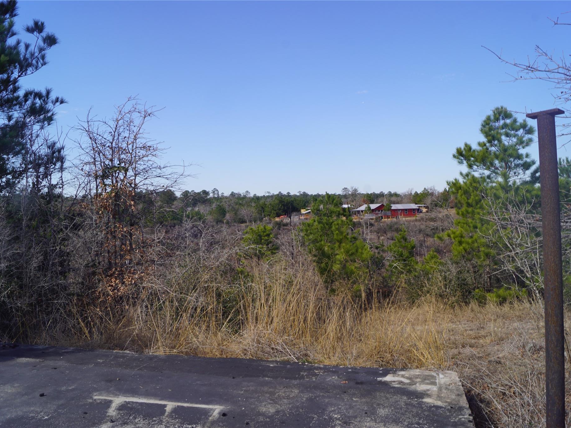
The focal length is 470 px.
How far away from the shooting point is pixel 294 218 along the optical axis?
25.1 m

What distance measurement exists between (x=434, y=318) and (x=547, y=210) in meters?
5.44

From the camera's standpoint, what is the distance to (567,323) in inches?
244

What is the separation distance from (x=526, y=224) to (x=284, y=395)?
9.68ft

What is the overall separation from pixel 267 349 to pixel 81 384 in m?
1.98

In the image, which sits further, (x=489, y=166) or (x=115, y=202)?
(x=489, y=166)

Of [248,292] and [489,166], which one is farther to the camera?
[489,166]

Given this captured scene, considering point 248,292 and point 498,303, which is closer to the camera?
point 248,292

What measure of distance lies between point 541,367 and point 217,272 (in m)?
4.04

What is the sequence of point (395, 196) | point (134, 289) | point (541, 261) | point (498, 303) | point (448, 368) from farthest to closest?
point (395, 196) → point (498, 303) → point (134, 289) → point (541, 261) → point (448, 368)

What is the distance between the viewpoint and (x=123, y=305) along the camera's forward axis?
6.38 meters

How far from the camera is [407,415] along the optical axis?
3.10 meters

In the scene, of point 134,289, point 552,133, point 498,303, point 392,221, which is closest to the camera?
point 552,133

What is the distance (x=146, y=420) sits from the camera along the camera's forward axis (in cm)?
305

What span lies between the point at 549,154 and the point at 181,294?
4.86 m

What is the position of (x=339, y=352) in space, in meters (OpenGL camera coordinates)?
(0.58, -1.48, -4.98)

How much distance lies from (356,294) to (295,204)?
13776 mm

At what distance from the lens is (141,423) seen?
3.01m

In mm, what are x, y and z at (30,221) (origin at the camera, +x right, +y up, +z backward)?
(-3687, -110, -6651)

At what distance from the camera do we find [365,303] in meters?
7.53

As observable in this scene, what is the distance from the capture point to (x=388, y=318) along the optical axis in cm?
579

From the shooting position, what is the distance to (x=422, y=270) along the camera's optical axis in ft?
45.8

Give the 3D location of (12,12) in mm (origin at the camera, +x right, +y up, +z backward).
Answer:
(-4730, 3487, -7947)
